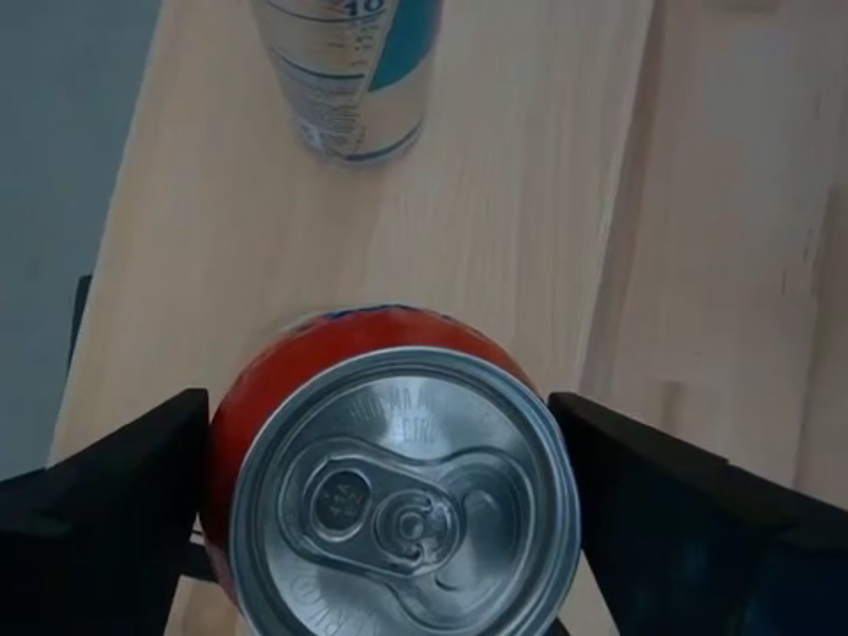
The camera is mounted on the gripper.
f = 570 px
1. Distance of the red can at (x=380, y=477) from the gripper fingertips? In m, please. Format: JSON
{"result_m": 0.022}
